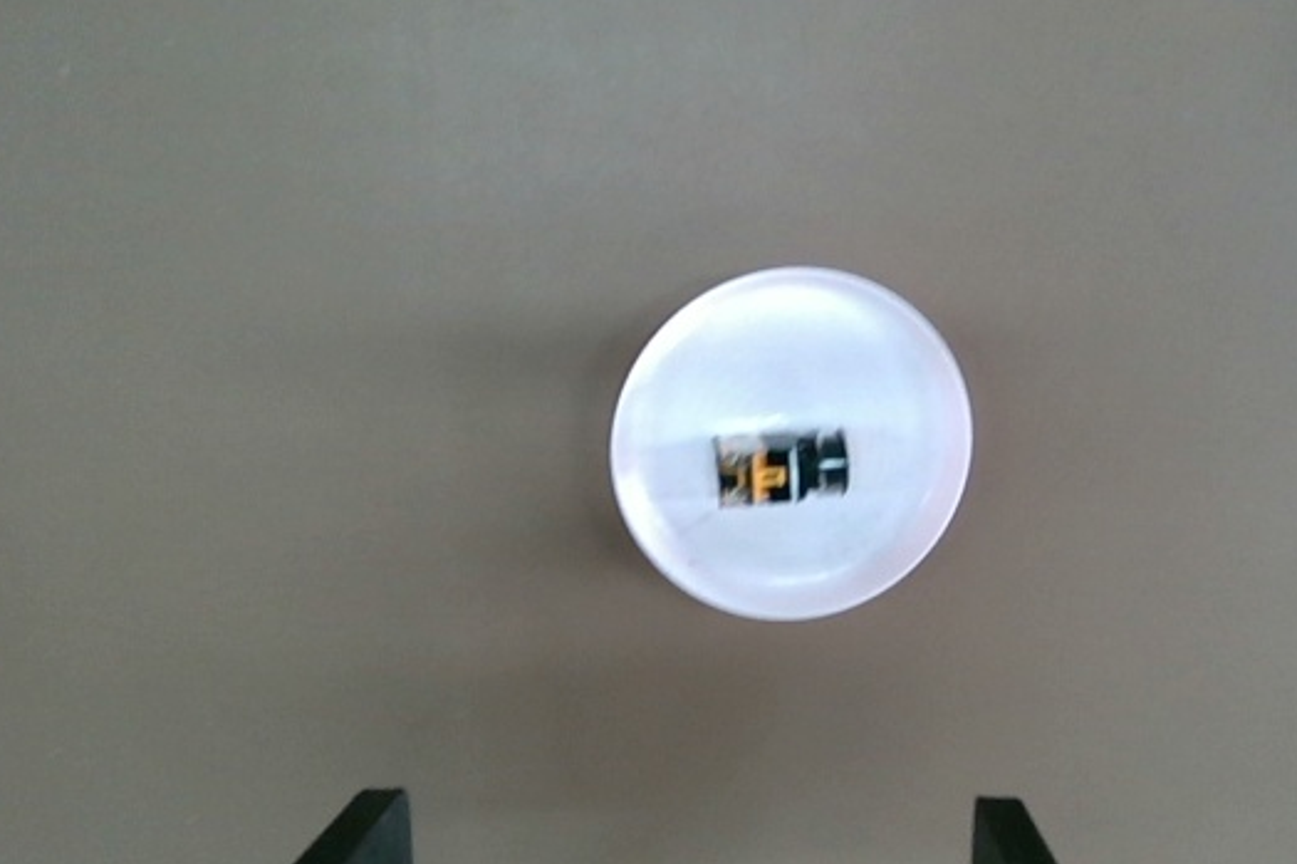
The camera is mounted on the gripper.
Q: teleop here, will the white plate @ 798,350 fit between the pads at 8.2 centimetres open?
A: No.
